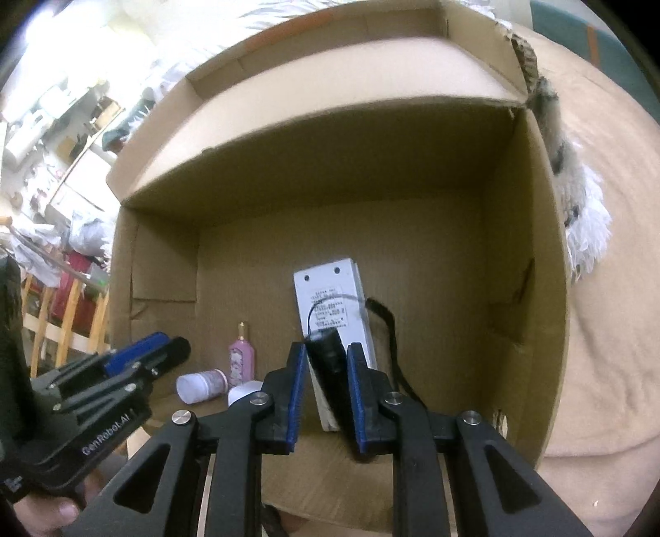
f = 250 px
How far is point (133,234) located from point (394,201)?
A) 14.3cm
B) 34.4cm
C) 22.2cm
C) 22.2cm
How far from the camera would you say point (336,281) is?
A) 67.6cm
B) 17.0cm
C) 33.9cm
B) 17.0cm
From where this photo was taken, how far away is point (382,212)?
A) 39.2cm
B) 26.6cm
C) 18.1cm
D) 57.8cm
C) 18.1cm
between point (394,201) and point (231,216) which is further from camera
A) point (231,216)
B) point (394,201)
A) point (231,216)
I'm trying to tell which is farther from the camera, point (250,324) or point (293,154).
A) point (250,324)
B) point (293,154)
A) point (250,324)
point (133,234) further than 29cm from cam
A) Yes
B) No
B) No
